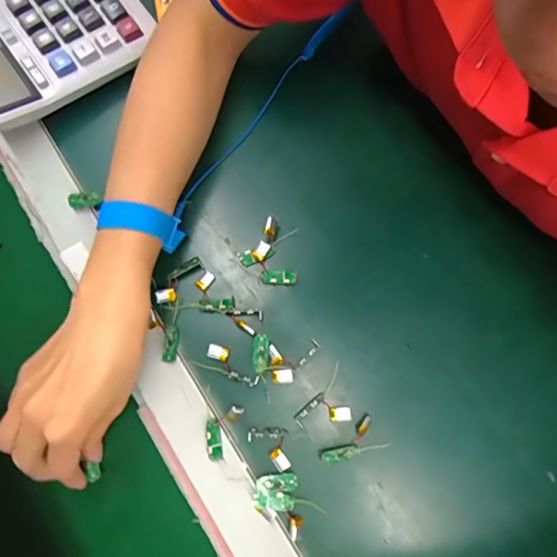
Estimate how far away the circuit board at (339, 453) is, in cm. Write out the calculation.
Edge pixels: (319, 457), (360, 449)
Physical size ≈ 3.0 cm
Apparent size = √((360 - 319)² + (457 - 449)²) = 42 px
Focal length ≈ 460 px
Depth = focal length × physical size / apparent size = 460 × 3.0 / 42 = 32.9 cm
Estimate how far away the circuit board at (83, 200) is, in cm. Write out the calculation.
Edge pixels: (67, 201), (102, 200)
Physical size ≈ 2.8 cm
Apparent size = √((102 - 67)² + (201 - 200)²) = 35 px
Depth = focal length × physical size / apparent size = 460 × 2.8 / 35 = 36.8 cm
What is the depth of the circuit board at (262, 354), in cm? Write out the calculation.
Edge pixels: (261, 334), (260, 375)
Physical size ≈ 3.1 cm
Apparent size = √((261 - 260)² + (375 - 334)²) = 41 px
Depth = focal length × physical size / apparent size = 460 × 3.1 / 41 = 34.8 cm
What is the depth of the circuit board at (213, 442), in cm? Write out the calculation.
Edge pixels: (212, 417), (215, 461)
Physical size ≈ 3.2 cm
Apparent size = √((215 - 212)² + (461 - 417)²) = 44 px
Depth = focal length × physical size / apparent size = 460 × 3.2 / 44 = 33.5 cm
